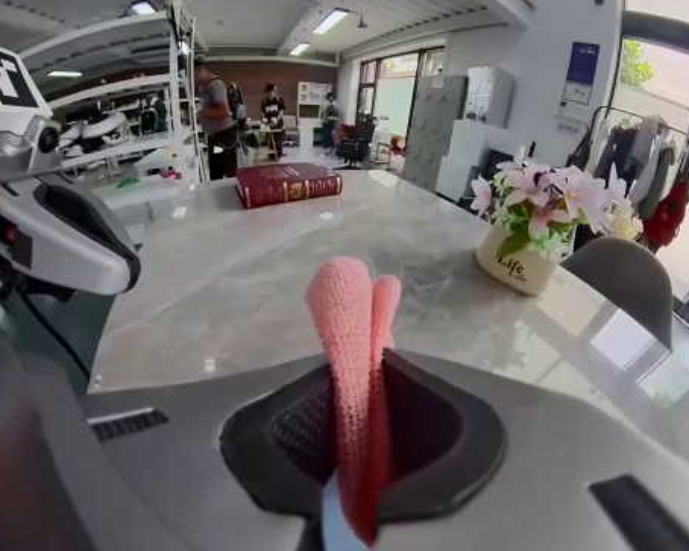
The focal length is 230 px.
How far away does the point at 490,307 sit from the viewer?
0.262 metres

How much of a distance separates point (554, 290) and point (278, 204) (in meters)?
0.542

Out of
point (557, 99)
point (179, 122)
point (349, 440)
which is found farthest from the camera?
point (557, 99)

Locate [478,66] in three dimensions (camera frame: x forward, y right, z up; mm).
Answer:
(1946, 1745, 2742)

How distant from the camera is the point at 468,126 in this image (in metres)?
2.073

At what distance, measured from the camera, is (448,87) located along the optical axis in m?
2.150

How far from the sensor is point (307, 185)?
47.0 centimetres

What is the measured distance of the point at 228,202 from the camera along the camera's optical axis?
463 millimetres

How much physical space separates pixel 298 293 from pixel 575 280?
0.479 m

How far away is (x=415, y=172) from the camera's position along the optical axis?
3.150 m

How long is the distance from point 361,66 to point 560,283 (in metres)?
6.208

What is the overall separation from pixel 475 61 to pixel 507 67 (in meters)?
0.527

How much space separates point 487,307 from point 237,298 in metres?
0.306

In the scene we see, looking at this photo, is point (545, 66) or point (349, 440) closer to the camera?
point (349, 440)

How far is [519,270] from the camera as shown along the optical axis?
26.9 centimetres

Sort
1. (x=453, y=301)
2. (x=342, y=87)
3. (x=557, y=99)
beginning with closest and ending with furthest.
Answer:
(x=453, y=301) < (x=557, y=99) < (x=342, y=87)

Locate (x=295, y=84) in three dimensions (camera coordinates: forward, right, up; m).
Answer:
(4.453, -1.356, 4.617)

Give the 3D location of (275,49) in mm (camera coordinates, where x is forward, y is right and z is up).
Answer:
(3887, -1874, 5328)

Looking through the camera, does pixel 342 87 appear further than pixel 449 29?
Yes

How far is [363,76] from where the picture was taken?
4183 millimetres

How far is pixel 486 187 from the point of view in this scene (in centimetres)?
26.3

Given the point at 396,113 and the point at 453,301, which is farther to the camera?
the point at 396,113

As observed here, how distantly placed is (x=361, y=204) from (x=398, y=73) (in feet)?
15.767
